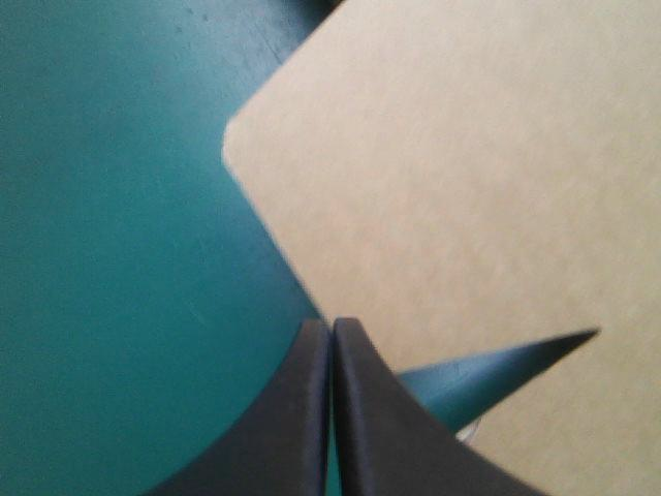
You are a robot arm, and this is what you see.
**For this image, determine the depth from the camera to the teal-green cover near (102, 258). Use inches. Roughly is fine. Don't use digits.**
ten inches

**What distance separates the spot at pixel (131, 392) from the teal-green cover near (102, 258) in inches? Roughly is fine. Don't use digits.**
three inches

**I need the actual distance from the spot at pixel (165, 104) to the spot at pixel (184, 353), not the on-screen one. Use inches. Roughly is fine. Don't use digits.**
five inches

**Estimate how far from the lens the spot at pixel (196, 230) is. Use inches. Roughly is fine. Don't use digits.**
ten inches

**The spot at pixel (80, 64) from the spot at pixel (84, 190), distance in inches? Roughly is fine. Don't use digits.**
three inches

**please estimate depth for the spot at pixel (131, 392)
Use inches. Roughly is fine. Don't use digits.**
ten inches

